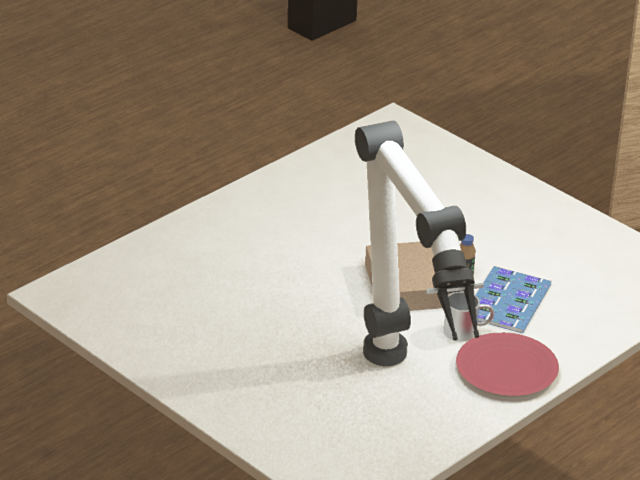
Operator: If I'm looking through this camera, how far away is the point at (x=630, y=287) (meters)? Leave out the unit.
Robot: 4.97
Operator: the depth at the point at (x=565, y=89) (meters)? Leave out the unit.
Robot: 6.93
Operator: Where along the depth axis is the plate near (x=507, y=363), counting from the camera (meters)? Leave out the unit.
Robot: 4.70
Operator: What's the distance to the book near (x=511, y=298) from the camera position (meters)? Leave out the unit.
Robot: 4.89
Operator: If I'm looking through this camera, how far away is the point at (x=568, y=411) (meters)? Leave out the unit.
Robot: 5.55
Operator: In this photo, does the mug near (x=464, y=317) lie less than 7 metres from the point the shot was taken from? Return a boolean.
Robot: True
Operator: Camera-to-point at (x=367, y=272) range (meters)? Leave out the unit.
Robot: 4.98
